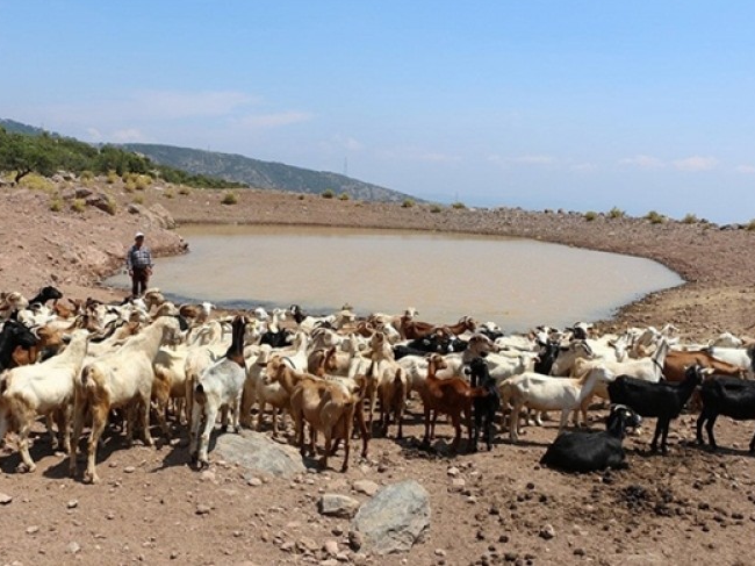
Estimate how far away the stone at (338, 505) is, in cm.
695.3
